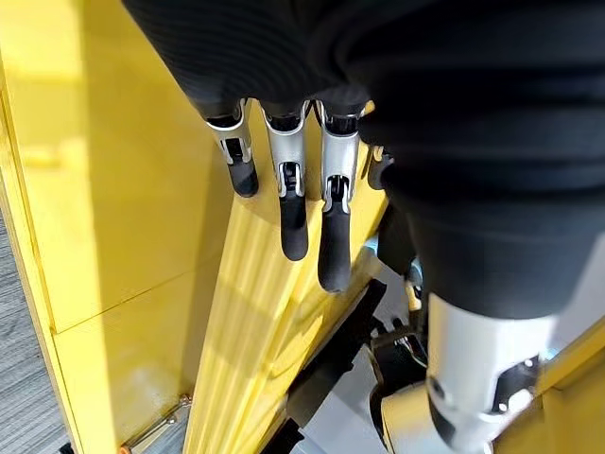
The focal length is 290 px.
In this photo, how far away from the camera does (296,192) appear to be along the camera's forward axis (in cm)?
13.7

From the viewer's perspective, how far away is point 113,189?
0.389 metres

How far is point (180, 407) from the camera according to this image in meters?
0.862

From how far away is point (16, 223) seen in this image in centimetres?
33.0

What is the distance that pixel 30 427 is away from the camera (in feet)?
2.325

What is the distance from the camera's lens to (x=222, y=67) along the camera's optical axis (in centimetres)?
7.4

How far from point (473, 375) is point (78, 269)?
492 millimetres

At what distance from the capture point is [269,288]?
0.191m

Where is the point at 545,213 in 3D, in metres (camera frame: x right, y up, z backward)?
(0.037, 0.005, -0.047)

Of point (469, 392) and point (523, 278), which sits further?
point (469, 392)

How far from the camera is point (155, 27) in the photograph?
66mm

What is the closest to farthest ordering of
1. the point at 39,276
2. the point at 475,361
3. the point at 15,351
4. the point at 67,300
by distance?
1. the point at 475,361
2. the point at 39,276
3. the point at 67,300
4. the point at 15,351

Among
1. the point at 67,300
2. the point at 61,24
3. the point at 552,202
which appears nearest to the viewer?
the point at 552,202

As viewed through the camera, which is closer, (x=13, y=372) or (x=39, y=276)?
(x=39, y=276)

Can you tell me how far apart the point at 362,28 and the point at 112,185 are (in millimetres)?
429

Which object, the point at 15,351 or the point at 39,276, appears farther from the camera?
the point at 15,351

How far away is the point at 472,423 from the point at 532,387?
0.063ft

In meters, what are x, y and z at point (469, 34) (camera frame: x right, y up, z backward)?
(0.022, 0.029, -0.041)

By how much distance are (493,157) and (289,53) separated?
47 millimetres

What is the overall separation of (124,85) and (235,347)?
31.6 centimetres

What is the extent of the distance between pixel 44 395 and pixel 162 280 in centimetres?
47.8

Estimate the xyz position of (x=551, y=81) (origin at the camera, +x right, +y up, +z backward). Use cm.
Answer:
(3.3, 2.2, -4.0)

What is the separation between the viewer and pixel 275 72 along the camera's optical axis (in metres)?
0.072
